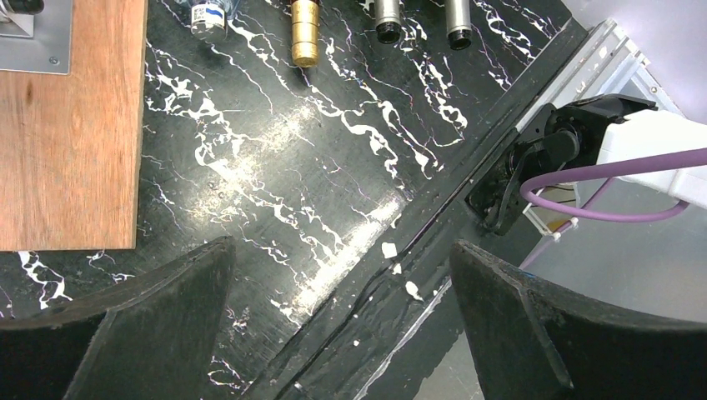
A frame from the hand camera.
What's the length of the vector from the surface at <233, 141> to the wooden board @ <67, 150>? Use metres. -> Around 0.156 metres, point to point.
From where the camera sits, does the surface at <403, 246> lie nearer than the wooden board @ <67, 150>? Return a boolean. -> false
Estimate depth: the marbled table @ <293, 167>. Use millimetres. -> I'd say 411 millimetres.
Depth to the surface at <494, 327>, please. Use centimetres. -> Roughly 10.6 centimetres from the viewpoint.
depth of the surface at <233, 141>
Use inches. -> The depth is 15.6 inches.
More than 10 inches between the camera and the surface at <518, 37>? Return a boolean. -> true
